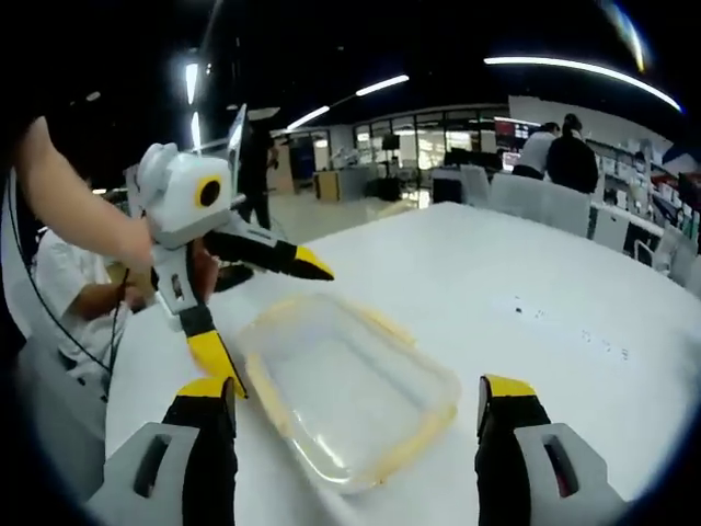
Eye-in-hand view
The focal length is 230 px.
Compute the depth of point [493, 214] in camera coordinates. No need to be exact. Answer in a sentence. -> The estimated depth of point [493, 214] from the camera is 757mm.
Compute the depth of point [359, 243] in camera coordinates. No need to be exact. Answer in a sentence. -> The estimated depth of point [359, 243] from the camera is 568mm.
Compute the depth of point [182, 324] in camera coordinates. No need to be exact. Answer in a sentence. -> The estimated depth of point [182, 324] from the camera is 122mm.
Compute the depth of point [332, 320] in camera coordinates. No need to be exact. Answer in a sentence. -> The estimated depth of point [332, 320] from the camera is 317mm.
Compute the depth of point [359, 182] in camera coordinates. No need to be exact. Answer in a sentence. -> The estimated depth of point [359, 182] from the camera is 4543mm.
